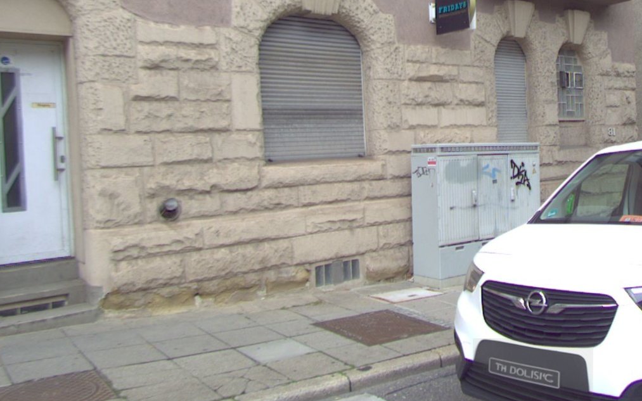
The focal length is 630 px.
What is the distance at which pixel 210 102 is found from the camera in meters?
6.70

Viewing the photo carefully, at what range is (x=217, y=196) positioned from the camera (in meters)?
6.77

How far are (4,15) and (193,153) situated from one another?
78.5 inches

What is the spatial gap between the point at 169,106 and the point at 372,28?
2.75 metres

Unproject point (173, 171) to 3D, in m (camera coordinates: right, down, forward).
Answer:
(-1.44, -0.28, 6.53)

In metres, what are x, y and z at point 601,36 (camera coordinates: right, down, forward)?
(4.85, -2.73, 10.23)

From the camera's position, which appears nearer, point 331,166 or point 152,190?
point 152,190

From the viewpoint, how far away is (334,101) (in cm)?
784

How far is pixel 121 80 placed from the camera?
6283 mm

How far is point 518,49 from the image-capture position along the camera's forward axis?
9578 millimetres

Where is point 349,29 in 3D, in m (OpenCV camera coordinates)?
(0.36, -2.09, 7.89)

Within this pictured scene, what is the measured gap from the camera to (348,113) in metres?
7.98

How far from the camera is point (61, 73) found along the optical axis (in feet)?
21.4

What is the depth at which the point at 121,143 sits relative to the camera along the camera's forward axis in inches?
248

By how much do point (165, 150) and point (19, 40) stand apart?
64.2 inches

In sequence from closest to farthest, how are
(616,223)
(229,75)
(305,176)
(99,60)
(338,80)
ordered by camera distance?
1. (616,223)
2. (99,60)
3. (229,75)
4. (305,176)
5. (338,80)

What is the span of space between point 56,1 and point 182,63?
1205 millimetres

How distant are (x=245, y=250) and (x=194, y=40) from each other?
2.16 m

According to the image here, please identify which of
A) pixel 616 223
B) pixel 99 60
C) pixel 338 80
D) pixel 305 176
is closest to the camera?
pixel 616 223

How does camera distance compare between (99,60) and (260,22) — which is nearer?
(99,60)

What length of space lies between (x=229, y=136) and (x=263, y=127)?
59 cm

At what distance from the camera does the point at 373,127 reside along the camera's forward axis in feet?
26.2

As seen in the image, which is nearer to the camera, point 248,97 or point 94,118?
point 94,118
